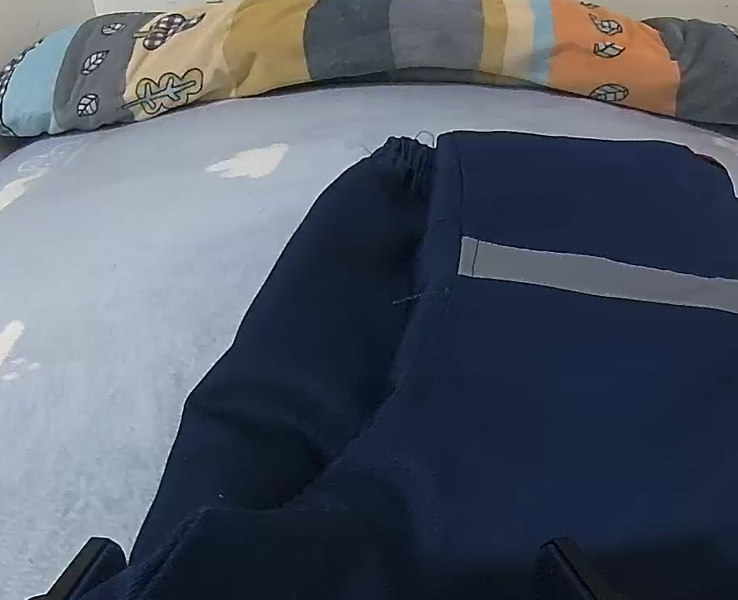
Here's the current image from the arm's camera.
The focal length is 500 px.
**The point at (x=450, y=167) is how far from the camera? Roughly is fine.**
The camera sees the point at (x=450, y=167) at a depth of 25 centimeters.

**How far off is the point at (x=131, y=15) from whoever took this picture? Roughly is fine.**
The range from the camera to the point at (x=131, y=15) is 70 centimeters.

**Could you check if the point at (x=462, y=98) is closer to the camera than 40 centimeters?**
No.

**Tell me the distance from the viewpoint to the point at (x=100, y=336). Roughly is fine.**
The point at (x=100, y=336) appears at a camera distance of 26 centimeters.

